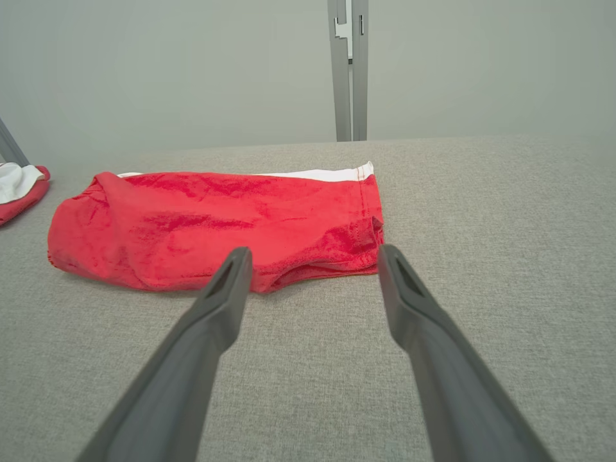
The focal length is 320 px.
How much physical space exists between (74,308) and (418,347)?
11.53 inches

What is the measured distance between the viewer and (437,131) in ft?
2.440

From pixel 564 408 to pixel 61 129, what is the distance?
116.7cm

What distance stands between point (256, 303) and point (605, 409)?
0.220 meters

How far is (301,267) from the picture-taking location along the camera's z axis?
24.3cm

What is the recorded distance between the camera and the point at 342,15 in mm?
632

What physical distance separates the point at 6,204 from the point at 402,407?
49.5cm

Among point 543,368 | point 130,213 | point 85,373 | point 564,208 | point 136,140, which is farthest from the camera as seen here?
point 136,140

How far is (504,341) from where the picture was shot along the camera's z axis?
0.201 metres

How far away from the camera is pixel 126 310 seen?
25.1 cm

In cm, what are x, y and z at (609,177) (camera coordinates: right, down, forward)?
(32.2, -5.7, 33.1)

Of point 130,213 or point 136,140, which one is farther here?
point 136,140

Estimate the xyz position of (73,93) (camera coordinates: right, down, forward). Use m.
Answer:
(-0.617, -0.363, 0.804)

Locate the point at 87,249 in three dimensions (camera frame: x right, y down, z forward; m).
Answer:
(-0.189, 0.016, 0.265)

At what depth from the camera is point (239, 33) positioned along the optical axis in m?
0.673

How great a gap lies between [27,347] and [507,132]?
0.888m

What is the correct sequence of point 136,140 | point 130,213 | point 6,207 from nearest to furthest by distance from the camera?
point 130,213 < point 6,207 < point 136,140

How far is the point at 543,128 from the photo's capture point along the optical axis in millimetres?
700

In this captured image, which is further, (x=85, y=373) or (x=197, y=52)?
(x=197, y=52)

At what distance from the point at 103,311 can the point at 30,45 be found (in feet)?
2.909

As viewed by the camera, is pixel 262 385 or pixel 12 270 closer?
pixel 262 385

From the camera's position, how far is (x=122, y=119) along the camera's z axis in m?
0.833

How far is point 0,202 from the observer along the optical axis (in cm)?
37.6
